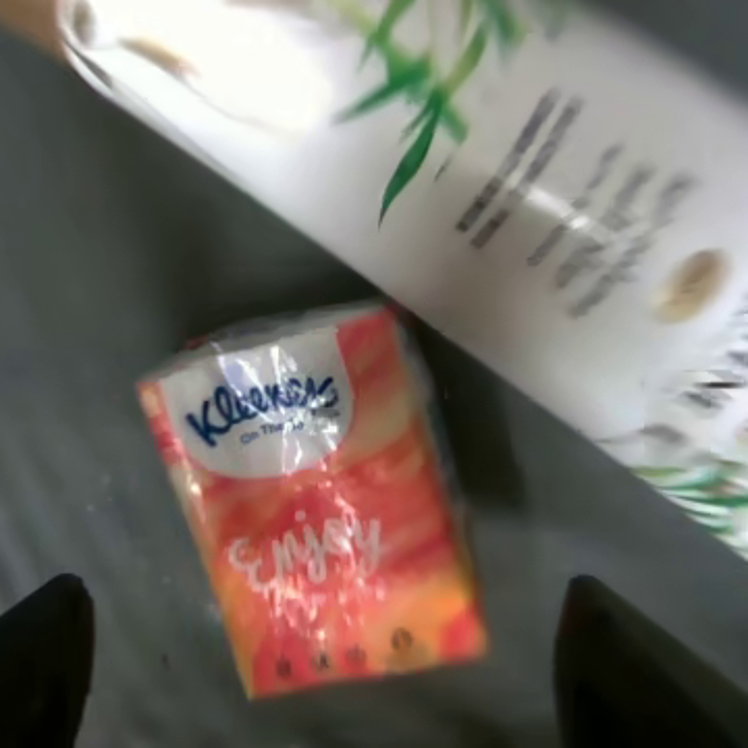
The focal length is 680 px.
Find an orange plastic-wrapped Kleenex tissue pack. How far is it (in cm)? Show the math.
Pixel: (316, 499)
Endpoints: (192, 530), (442, 471)
Size in pixels = √((442 - 192)² + (530 - 471)²) = 257 px
Actual size ≈ 5.1 cm
Distance = focal length · actual size / size in pixels = 680 · 5.1 / 257 = 13.5 cm
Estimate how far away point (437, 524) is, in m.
0.13
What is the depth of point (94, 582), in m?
0.18
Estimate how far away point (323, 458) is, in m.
0.13
